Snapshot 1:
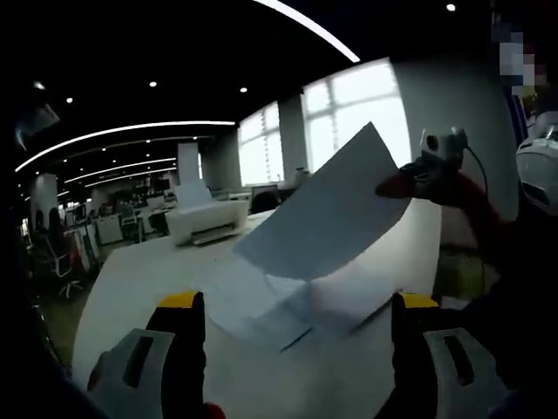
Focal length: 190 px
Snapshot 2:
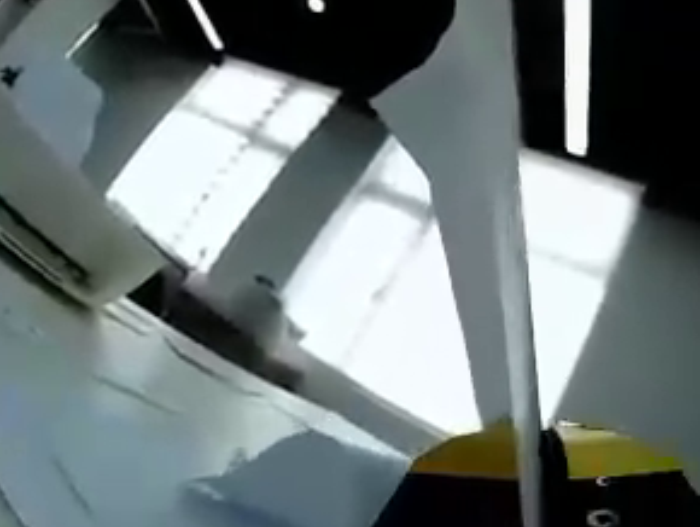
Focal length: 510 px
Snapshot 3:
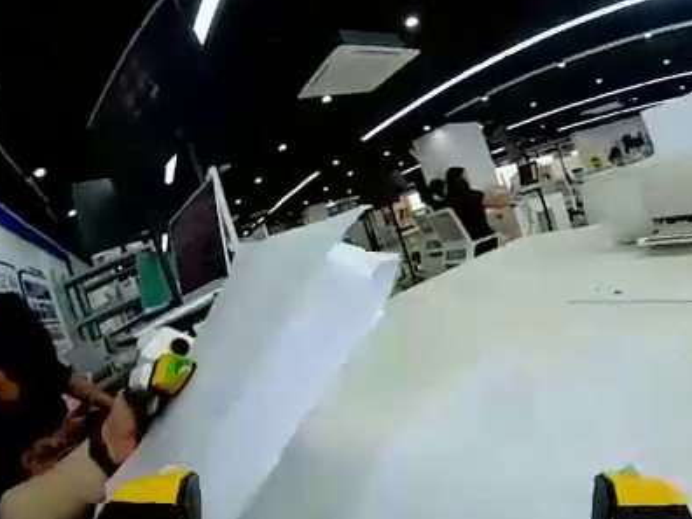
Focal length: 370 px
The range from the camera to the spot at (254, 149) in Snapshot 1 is 4.17m.
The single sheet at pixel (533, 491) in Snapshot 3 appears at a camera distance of 0.14m.
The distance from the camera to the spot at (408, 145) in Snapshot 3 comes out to 5.59m.
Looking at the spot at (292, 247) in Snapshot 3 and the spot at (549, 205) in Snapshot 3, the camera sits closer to the spot at (292, 247) in Snapshot 3.
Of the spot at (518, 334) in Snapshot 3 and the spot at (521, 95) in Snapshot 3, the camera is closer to the spot at (518, 334) in Snapshot 3.
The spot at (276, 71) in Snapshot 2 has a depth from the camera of 4.30m.
